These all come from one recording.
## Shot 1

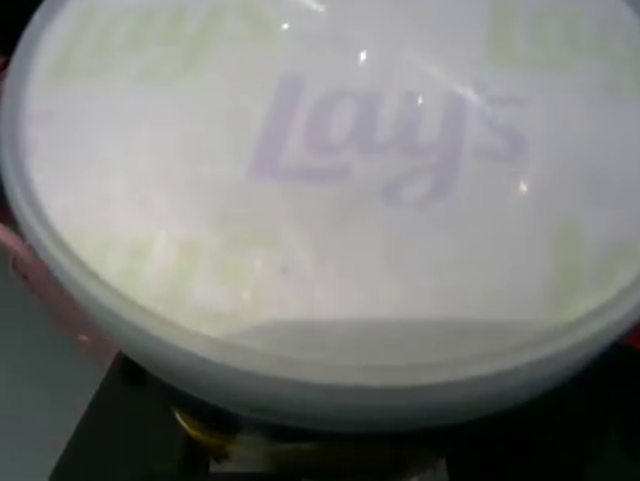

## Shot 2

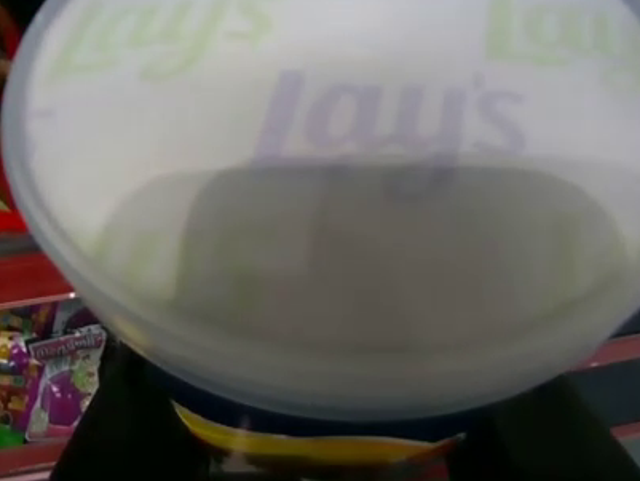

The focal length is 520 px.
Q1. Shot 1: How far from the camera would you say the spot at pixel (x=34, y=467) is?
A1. Roughly 4.0 ft.

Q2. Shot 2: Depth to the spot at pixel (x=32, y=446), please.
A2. Roughly 2.1 ft.

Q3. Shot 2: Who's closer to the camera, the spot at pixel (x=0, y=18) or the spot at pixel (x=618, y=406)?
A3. The spot at pixel (x=0, y=18).

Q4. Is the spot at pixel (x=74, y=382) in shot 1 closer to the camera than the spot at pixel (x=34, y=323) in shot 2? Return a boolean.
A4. False

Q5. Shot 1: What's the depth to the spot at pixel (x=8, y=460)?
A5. Roughly 4.0 ft.

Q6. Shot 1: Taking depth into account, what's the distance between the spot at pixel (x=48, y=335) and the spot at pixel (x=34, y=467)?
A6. Roughly 1.2 ft.

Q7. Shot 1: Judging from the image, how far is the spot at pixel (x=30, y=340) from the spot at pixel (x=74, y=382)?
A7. Roughly 0.7 ft.

